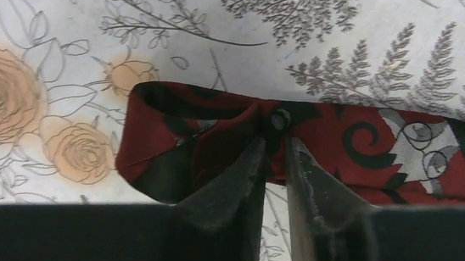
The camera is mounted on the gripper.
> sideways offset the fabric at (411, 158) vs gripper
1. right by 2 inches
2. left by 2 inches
1. right by 2 inches
